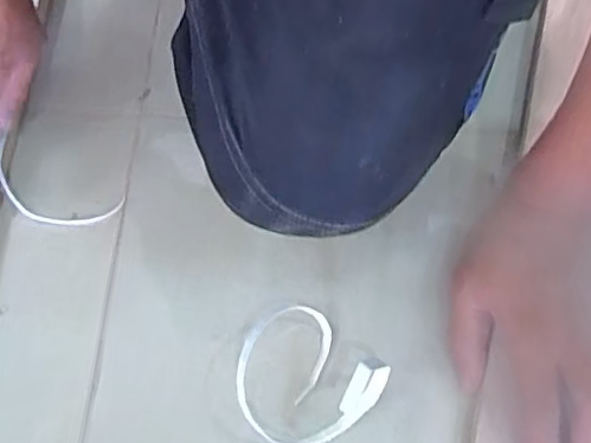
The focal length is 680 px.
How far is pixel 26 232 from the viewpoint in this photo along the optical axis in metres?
0.437

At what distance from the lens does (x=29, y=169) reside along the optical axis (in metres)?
0.450

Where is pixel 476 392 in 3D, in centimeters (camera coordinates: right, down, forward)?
(10.3, 9.7, 38.5)

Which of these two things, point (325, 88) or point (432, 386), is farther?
point (432, 386)

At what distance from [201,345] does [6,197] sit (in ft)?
0.527

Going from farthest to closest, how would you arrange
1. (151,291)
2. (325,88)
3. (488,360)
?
(151,291), (488,360), (325,88)

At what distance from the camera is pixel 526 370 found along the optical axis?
0.366 metres

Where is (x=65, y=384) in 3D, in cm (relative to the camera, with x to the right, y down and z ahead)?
(-13.8, 9.8, 40.7)

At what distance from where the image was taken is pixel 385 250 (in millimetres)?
432

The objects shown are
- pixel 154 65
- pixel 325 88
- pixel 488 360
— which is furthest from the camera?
pixel 154 65

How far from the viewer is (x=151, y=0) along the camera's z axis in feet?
1.664

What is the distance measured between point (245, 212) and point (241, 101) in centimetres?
6.2

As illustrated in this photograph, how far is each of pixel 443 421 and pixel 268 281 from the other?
0.438ft

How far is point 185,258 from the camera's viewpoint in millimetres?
434

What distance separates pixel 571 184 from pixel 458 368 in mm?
124

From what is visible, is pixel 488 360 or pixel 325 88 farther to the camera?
pixel 488 360

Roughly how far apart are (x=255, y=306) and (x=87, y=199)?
13.4 centimetres

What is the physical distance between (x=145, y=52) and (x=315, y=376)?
262 mm

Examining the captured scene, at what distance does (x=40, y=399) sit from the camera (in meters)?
0.403

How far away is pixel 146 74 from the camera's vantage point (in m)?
0.487

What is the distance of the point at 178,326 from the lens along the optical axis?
1.383 feet

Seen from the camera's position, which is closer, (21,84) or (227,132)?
(227,132)

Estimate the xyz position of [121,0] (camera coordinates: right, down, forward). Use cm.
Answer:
(-13.1, -16.6, 50.6)
